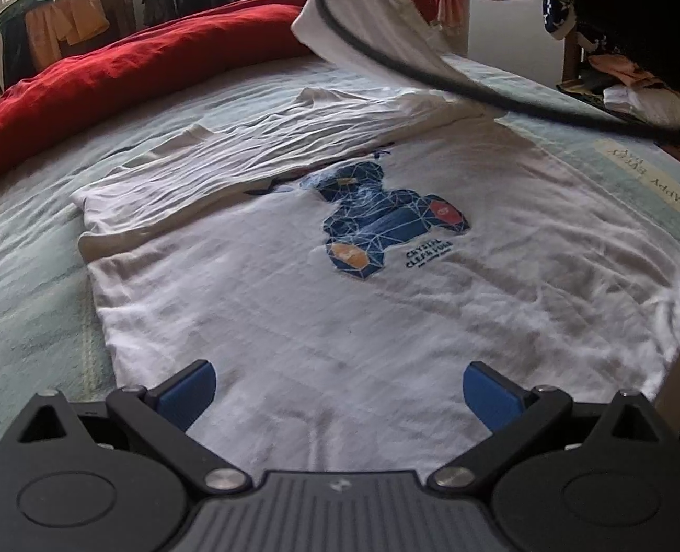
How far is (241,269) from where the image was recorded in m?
0.237

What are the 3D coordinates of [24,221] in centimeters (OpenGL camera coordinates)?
(-35.4, 6.0, -32.6)

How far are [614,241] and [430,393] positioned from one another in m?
0.205

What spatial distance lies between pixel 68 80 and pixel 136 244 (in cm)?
50.6

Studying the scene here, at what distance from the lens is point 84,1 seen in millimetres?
1052

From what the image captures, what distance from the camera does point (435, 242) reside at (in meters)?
0.243

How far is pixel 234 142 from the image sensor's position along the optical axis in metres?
0.367

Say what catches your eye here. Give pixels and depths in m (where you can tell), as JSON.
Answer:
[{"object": "white T-shirt", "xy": [396, 286], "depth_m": 0.220}, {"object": "bed", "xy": [4, 297]}]

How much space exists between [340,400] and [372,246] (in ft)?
0.349

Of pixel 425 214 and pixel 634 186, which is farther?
pixel 634 186

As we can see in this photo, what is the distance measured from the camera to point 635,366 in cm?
17.2

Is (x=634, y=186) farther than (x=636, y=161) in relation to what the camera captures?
No

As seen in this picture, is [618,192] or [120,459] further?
[618,192]

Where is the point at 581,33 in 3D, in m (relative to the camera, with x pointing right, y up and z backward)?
(0.762, 0.761, -0.868)

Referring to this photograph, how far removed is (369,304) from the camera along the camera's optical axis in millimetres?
212

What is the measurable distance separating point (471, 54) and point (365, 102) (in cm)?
169.7

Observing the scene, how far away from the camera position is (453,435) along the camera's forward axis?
15.5 cm

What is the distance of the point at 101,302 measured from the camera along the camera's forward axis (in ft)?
0.706
